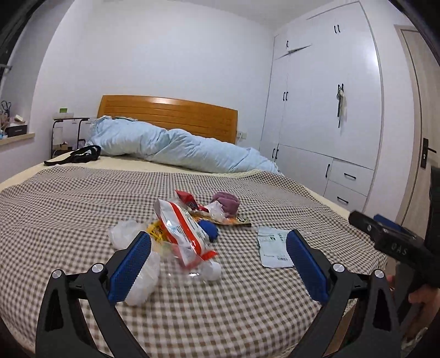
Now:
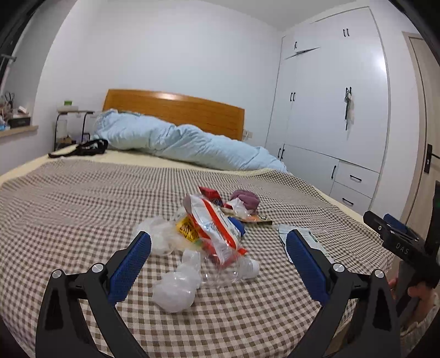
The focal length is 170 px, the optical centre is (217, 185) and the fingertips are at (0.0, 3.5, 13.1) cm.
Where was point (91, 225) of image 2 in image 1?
[76, 228]
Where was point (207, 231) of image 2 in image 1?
[173, 234]
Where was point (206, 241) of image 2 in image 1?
[173, 244]
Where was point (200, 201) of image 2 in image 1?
[169, 205]
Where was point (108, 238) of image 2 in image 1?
[89, 239]
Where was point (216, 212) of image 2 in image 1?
[183, 216]
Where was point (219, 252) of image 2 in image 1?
[183, 254]
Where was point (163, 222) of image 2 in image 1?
[135, 225]
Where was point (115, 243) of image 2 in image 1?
[94, 244]
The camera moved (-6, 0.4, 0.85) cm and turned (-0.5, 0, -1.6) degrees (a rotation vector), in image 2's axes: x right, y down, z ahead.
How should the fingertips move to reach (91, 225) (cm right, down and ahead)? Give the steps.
Match in image 1: (76, 228)
Lens distortion: too large to triangulate
Depth ~ 24.5 cm
Right of the camera ~ -23.5 cm
Down from the camera ~ 7.4 cm
From the fingertips = (right, down, depth) - fingertips = (-23.5, 7.4, 24.5) - (0.0, 3.5, 13.1) = (-23.5, 3.9, 11.4) cm
Between the fingers? no
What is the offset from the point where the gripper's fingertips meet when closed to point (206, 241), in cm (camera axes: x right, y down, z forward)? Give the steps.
Match in image 1: (173, 244)
Lens distortion: too large to triangulate
Depth ~ 26.2 cm
Right of the camera ~ -1.7 cm
Down from the camera ~ 9.1 cm
From the fingertips = (right, down, depth) - fingertips = (-1.7, 9.1, 26.2) - (0.0, 3.5, 13.1) = (-1.7, 5.6, 13.1) cm
Between the fingers? no
